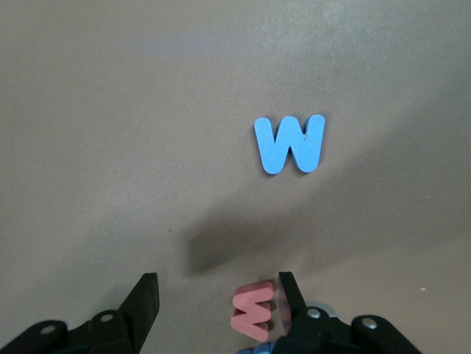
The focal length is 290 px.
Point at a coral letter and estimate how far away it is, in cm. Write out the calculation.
Location: (252, 311)
Edge pixels: (248, 335), (255, 283)
Size in pixels = √((255 - 248)² + (335 - 283)²) = 52 px
Real size ≈ 3.4 cm
Depth = focal length × real size / size in pixels = 290 × 3.4 / 52 = 19.0 cm
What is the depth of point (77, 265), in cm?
18.4
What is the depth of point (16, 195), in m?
0.180
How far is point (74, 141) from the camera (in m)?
0.173
